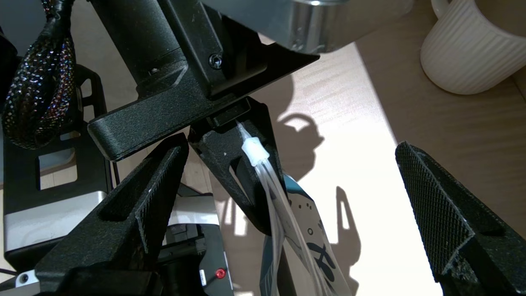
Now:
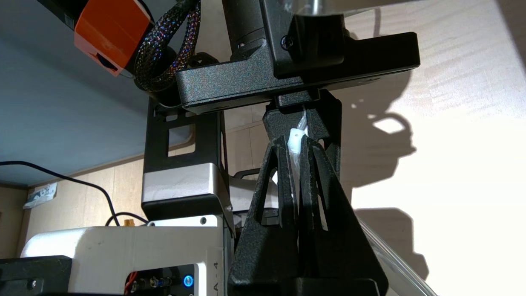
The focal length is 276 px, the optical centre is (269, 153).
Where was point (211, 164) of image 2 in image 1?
[100, 193]
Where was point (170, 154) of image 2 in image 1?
[43, 186]
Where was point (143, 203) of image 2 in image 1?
[8, 252]
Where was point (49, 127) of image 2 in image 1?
out of view
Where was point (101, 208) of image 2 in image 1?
out of view
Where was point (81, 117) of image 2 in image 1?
out of view
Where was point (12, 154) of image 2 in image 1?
out of view
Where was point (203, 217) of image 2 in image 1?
hidden
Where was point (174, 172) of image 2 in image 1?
[51, 207]
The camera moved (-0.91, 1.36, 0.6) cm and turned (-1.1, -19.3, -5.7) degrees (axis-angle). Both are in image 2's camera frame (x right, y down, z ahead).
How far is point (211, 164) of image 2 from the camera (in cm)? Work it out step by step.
In image 1: (100, 193)
Lens distortion: small
Corrected for the turn = (100, 193) rotated by (1.1, 19.3, 5.7) degrees = (207, 172)
Shift in y = 172 − 164 = 8 px, too small to triangulate
Depth by eye ≈ 45.7 cm
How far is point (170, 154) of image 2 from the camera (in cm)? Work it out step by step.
In image 1: (43, 186)
Lens distortion: small
Corrected for the turn = (43, 186) rotated by (1.1, 19.3, 5.7) degrees = (167, 161)
Shift in y = 161 − 154 = 7 px, too small to triangulate
Depth by eye ≈ 50.9 cm
